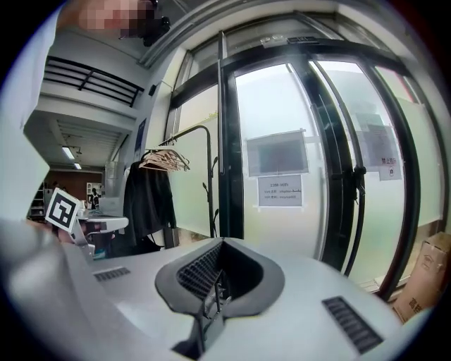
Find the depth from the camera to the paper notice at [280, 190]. about 67.6 cm
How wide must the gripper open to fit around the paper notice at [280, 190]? about 20.8 cm
